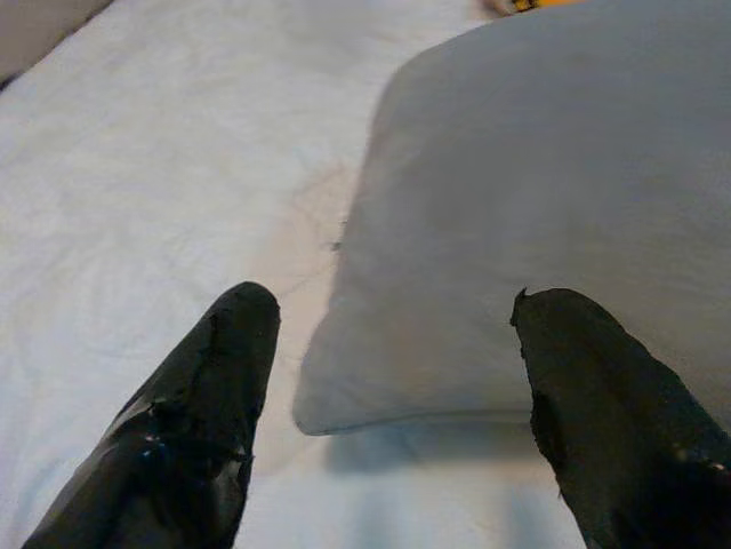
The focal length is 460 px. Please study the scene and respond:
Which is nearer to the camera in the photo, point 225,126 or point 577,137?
point 577,137

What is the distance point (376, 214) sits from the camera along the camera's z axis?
0.196 m

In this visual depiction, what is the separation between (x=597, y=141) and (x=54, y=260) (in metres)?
0.365

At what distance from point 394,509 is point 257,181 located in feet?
0.919

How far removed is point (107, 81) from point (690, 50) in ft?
2.041

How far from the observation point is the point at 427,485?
0.201 metres

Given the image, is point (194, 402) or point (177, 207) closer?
point (194, 402)

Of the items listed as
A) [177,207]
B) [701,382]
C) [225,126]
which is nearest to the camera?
[701,382]

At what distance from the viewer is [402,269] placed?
6.84 inches

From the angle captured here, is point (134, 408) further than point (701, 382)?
No

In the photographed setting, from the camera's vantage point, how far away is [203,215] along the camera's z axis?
0.364 metres

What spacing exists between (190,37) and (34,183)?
0.353m

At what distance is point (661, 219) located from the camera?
148 millimetres

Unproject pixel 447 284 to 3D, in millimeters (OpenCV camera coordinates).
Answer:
(29, 5, 162)

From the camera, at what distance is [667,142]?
0.524 ft

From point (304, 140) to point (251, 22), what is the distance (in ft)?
1.211

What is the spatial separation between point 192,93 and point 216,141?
12.9 cm

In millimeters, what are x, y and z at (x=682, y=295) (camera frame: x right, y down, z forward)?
(94, 8, 138)

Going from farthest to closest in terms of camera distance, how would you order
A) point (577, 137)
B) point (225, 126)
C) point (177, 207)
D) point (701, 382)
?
point (225, 126) → point (177, 207) → point (577, 137) → point (701, 382)

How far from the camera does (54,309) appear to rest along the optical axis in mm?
308

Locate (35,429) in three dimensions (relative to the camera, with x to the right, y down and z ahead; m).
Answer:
(-0.176, 0.085, 0.248)

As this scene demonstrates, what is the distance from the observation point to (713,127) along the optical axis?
0.520ft

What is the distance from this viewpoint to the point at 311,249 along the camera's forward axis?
320 millimetres
